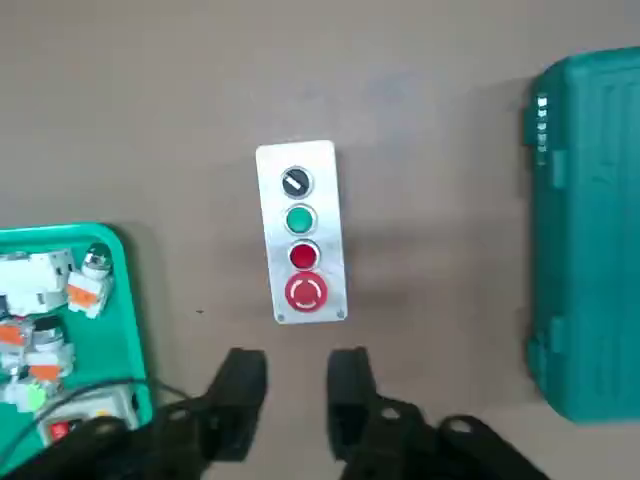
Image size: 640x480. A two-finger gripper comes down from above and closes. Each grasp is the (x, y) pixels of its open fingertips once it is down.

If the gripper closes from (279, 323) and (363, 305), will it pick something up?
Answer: No

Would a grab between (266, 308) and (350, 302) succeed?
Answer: No

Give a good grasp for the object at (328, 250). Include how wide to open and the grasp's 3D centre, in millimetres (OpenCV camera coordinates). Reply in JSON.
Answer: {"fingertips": [[259, 236], [351, 229]], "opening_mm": 90, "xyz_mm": [-18, -11, 377]}

